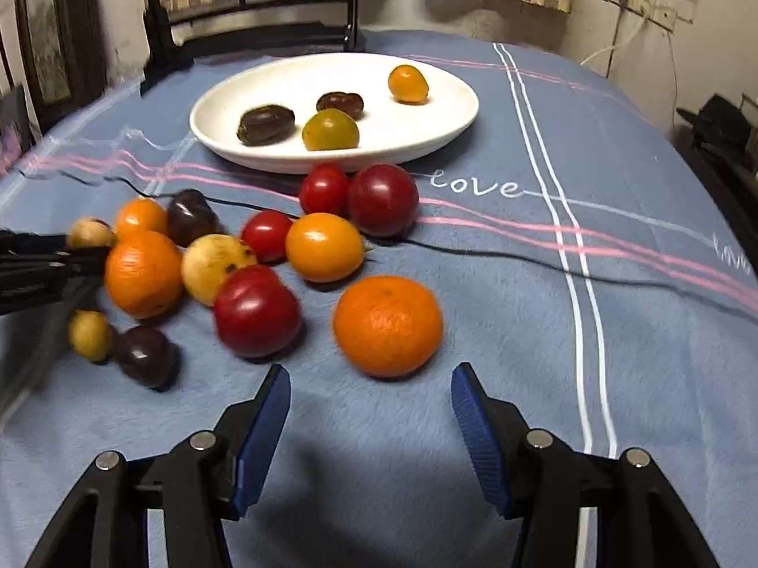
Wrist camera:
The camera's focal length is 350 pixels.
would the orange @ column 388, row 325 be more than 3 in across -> No.
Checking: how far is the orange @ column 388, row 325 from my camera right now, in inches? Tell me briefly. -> About 5.2 in.
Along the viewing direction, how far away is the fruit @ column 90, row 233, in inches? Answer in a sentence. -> It's roughly 7.0 in from the lens.
